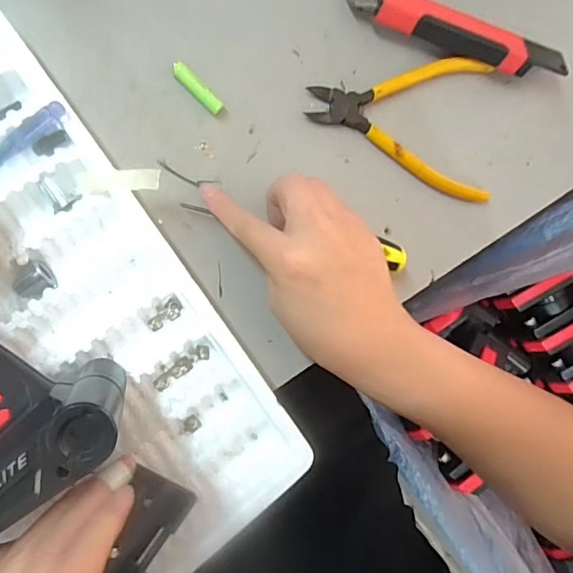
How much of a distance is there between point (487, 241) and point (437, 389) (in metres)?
0.149

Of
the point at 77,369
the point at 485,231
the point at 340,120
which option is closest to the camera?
the point at 77,369

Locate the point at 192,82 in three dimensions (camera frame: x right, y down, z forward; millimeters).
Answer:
(-64, -138, 299)

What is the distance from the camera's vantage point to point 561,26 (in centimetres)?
38.5

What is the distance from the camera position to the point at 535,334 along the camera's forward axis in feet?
2.388

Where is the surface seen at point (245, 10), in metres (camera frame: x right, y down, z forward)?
(-0.031, -0.199, 0.320)

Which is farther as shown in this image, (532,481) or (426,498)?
(426,498)

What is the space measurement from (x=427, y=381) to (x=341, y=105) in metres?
0.196

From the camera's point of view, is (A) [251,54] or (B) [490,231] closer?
(A) [251,54]

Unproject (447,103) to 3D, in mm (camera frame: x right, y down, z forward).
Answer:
(119, -139, 360)

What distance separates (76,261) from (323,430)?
0.277m

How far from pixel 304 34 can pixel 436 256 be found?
0.191 metres

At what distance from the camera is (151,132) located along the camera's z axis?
302mm

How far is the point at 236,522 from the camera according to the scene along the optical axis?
0.275 m

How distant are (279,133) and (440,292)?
251 millimetres

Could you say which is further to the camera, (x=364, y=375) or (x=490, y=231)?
(x=490, y=231)

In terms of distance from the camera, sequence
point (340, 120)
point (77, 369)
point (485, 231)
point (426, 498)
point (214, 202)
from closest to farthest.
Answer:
point (77, 369)
point (214, 202)
point (340, 120)
point (485, 231)
point (426, 498)

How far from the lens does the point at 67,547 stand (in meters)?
0.193

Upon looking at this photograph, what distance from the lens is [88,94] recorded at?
28.8 centimetres

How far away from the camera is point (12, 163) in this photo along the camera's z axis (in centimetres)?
26.7

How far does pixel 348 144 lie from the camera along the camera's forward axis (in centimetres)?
33.8

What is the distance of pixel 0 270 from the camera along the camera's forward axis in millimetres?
251

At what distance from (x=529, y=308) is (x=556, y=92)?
15.58 inches
